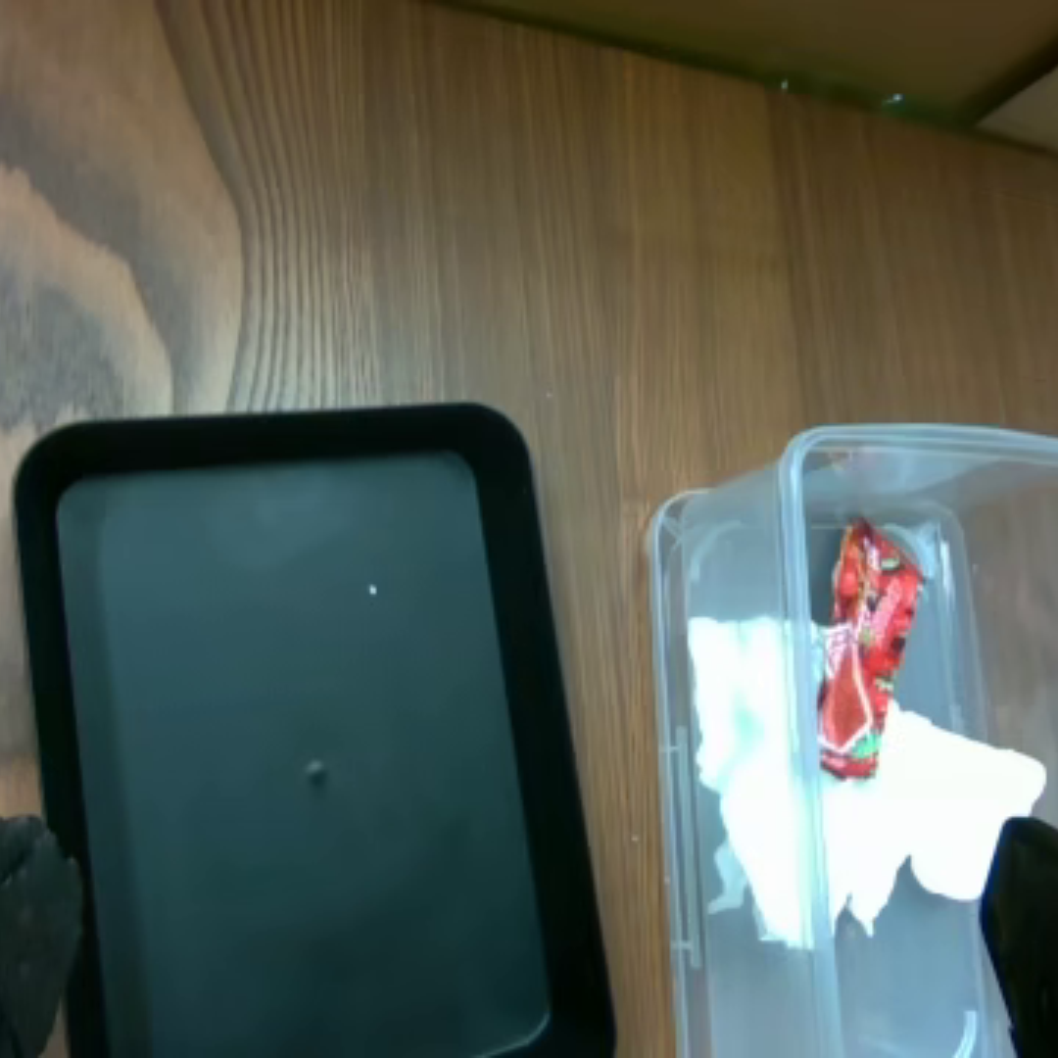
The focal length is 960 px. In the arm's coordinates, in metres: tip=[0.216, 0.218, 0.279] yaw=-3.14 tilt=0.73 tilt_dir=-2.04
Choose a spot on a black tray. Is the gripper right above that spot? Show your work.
Black tray: at (295, 706)
Where the gripper would land: (232, 746)
Gap right in the picture: about 0.023 m
Gap up in the picture: about 0.015 m
Picture right, in the arm's axes = (cos(yaw), sin(yaw)) = (cos(-3.14), sin(-3.14)) = (-1.000, -0.002)
Picture up, in the arm's axes = (-sin(yaw), cos(yaw)) = (0.002, -1.000)
Move = gap right * picture right + gap up * picture up = 0.023 * (-1.000, -0.002) + 0.015 * (0.002, -1.000) = (-0.023, -0.015) m
Target = tip + move = (0.216, 0.218) + (-0.023, -0.015) = (0.193, 0.203) m
Distance to move = sqrt((-0.023)^2 + (-0.015)^2) = 0.027 m
Lined up (within 0.02 m)? 0.027 >= 0.02, so no
